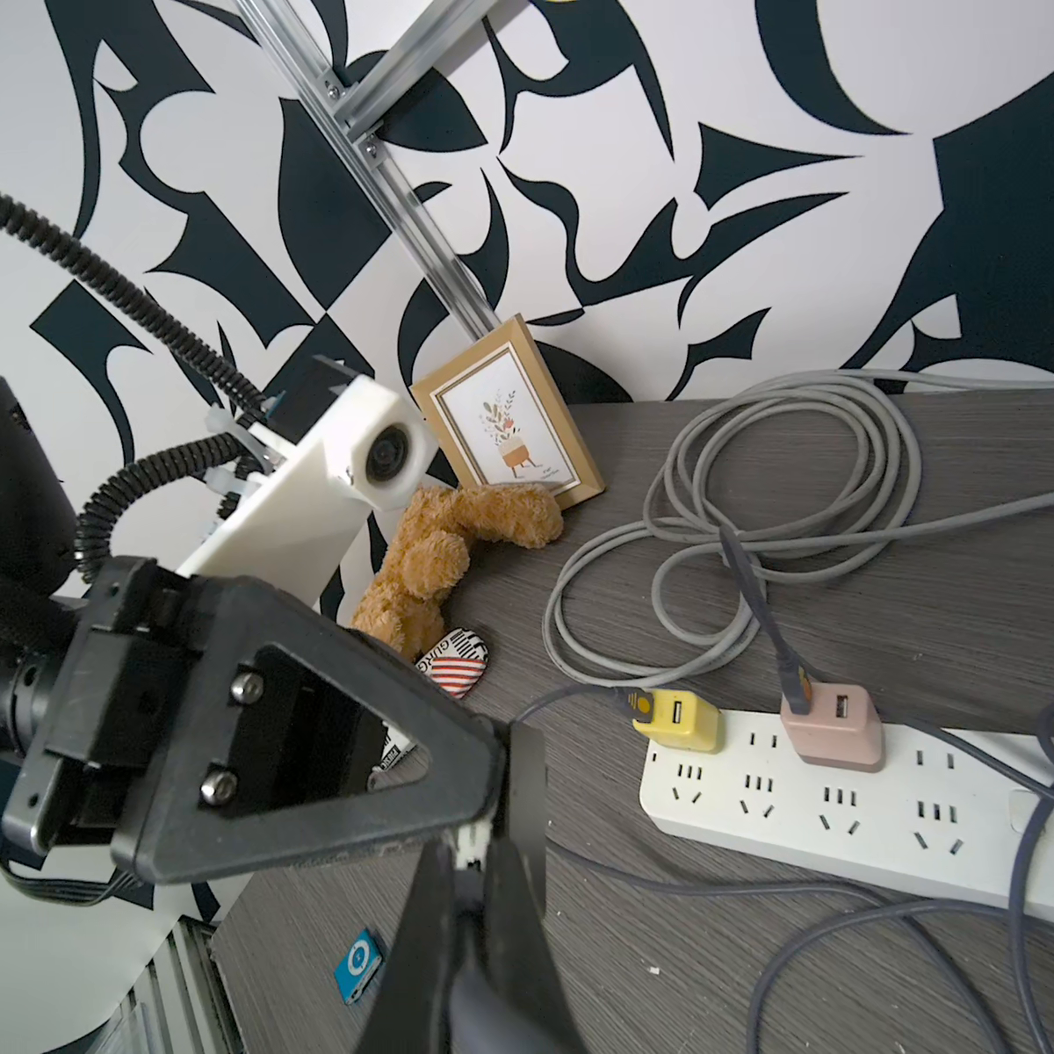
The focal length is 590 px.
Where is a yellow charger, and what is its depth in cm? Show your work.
Position in the image: (678, 718)
Endpoints: (640, 716), (720, 724)
Apparent span = √((720 − 640)² + (724 − 716)²) = 80 px
Physical span ≈ 4.9 cm
Distance from the camera = focal length × physical span / apparent span = 590 × 4.9 / 80 = 36.1 cm
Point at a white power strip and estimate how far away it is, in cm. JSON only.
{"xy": [919, 825], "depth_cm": 29.4}
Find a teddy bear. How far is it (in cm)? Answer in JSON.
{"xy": [444, 521], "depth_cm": 62.8}
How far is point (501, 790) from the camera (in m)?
0.123
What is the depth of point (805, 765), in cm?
33.9
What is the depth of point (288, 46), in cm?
58.4
